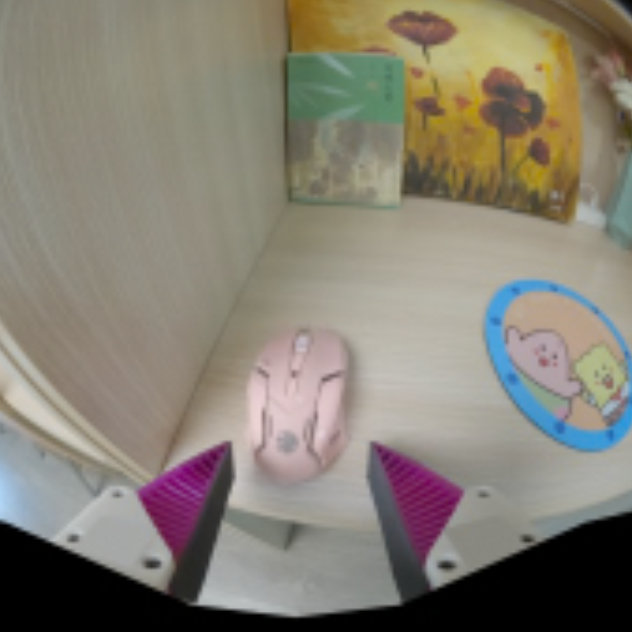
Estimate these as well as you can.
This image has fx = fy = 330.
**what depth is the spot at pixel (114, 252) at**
147 mm, roughly.

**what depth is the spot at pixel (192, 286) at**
236 mm, roughly.

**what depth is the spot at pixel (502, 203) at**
452 mm, roughly.

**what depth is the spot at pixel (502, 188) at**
438 mm, roughly.

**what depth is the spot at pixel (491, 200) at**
453 mm, roughly.

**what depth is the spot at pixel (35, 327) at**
98 mm, roughly.

